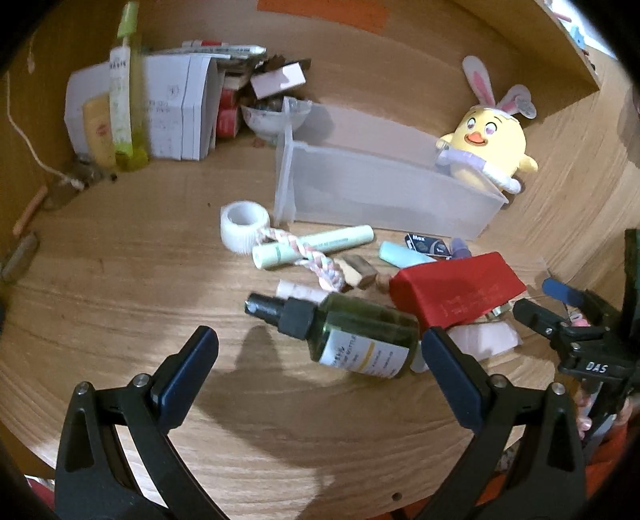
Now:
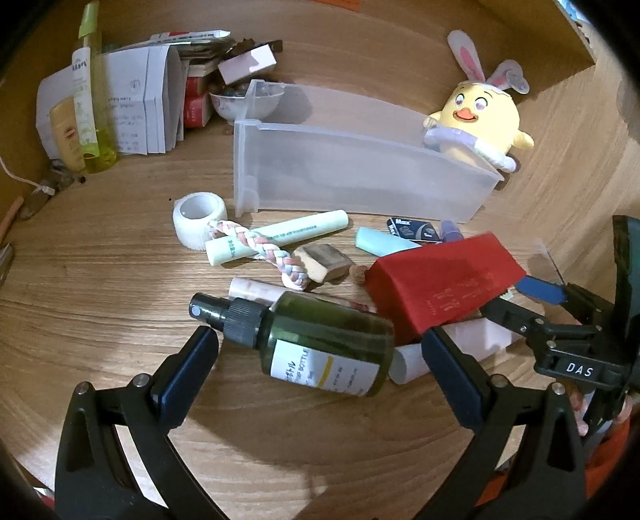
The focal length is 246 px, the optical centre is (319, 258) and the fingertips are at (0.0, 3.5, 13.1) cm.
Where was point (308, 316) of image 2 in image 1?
[354, 311]
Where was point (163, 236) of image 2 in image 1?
[205, 238]
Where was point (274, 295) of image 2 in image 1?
[318, 296]
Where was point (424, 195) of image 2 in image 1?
[436, 214]
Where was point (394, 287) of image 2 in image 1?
[414, 293]
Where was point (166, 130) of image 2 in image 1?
[201, 137]
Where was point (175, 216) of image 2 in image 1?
[223, 221]
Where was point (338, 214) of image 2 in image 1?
[365, 229]
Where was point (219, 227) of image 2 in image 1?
[271, 234]
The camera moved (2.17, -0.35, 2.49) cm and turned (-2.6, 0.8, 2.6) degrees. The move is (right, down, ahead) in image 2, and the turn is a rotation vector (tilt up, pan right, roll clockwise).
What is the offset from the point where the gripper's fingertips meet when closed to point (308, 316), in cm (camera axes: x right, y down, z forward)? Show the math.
Match in image 1: (354, 311)
Lens distortion: small
Without the rotation = (354, 311) rotated by (2.6, -0.8, -2.6) degrees = (352, 298)
Disparity in x = 352 − 308 = 44 px
Pixels from centre = 352 − 319 = 33 px
Depth = (focal length × move right − pixels from centre × move ahead) ÷ disparity = (246 × 2.17 − 33 × 2.49) ÷ 44 = (533.82 − 82.17) ÷ 44 = 451.65 ÷ 44 = 10.3 cm
Right of the camera = (x − centre x) × depth ÷ focal length = (308 − 319) × 10.3 ÷ 246 = -0.5 cm
Down from the camera = (y − centre y) × depth ÷ focal length = (316 − 258) × 10.3 ÷ 246 = 2.4 cm
Offset = (right, down, depth) − fingertips = (-0.5, 2.4, 10.3) − (0.0, 3.5, 13.1) = (-0.5, -1.1, -2.8) cm
Between the fingers? maybe
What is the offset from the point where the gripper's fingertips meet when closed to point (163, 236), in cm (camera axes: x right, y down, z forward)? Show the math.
Match in image 1: (205, 238)
Lens distortion: too large to triangulate
Depth ≈ 15.8 cm
Right of the camera ≈ -11.7 cm
Down from the camera ≈ -1.7 cm
Offset = (right, down, depth) − fingertips = (-11.7, -1.7, 15.8) − (0.0, 3.5, 13.1) = (-11.7, -5.2, 2.7) cm
Between the fingers? no
